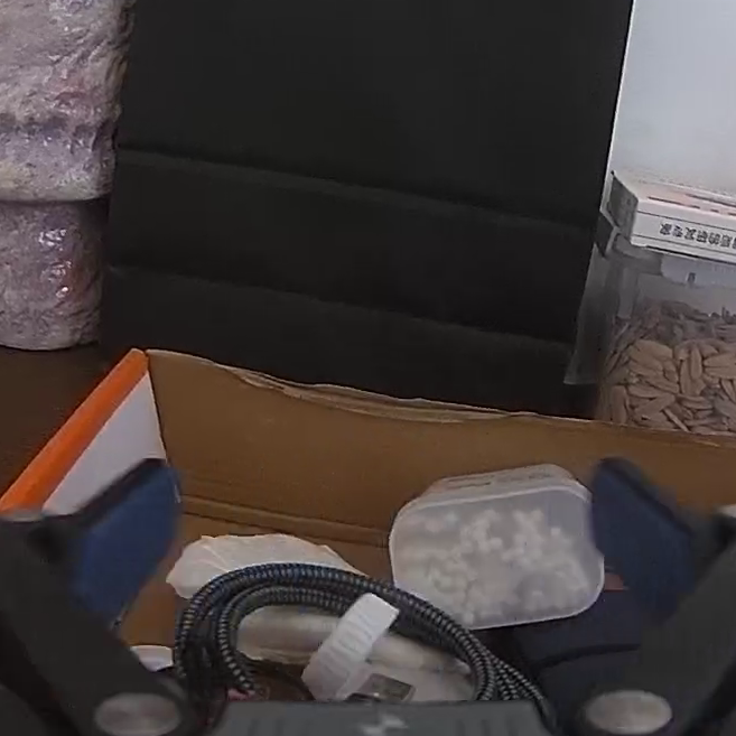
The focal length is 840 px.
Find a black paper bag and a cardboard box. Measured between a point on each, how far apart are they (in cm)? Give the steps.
Black paper bag: at (380, 45), depth: about 41.1 cm
Cardboard box: at (324, 465), depth: about 32.7 cm
Gap across the image: about 19.1 cm
Depth gap = 41.1 - 32.7 = 8.4 cm
Distance = sqrt(gap across the image^2 + depth gap^2) = sqrt(19.1^2 + 8.4^2) = 20.9 cm
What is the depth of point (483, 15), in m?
0.40
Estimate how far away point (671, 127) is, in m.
0.51
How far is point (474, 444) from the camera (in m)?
0.32
